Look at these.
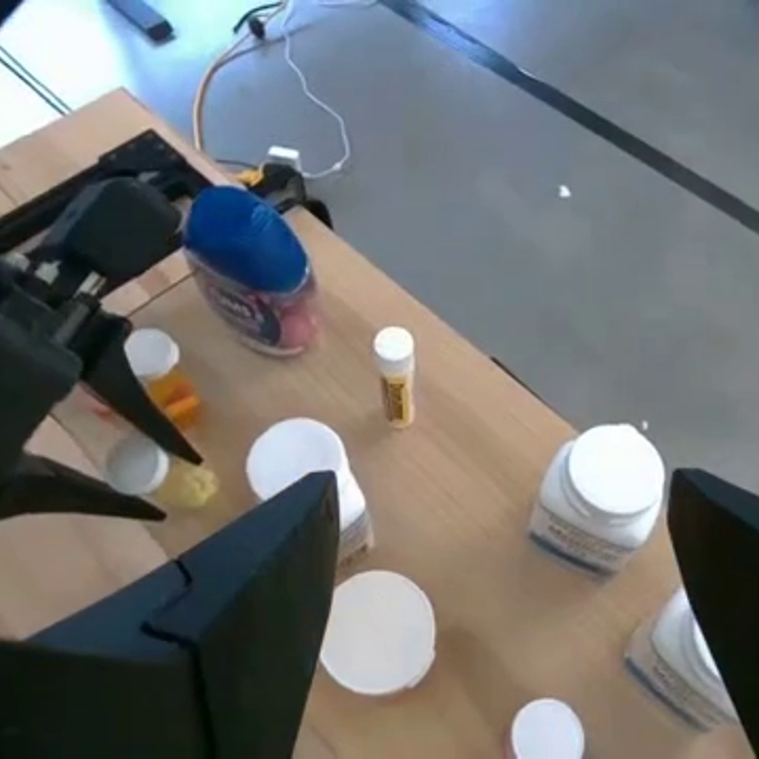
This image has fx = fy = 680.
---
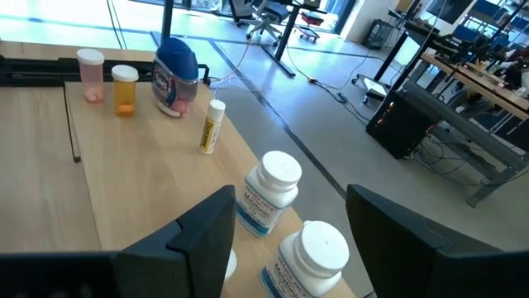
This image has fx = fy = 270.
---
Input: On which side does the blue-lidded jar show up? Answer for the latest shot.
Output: Left
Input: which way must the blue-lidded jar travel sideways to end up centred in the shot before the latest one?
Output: Right
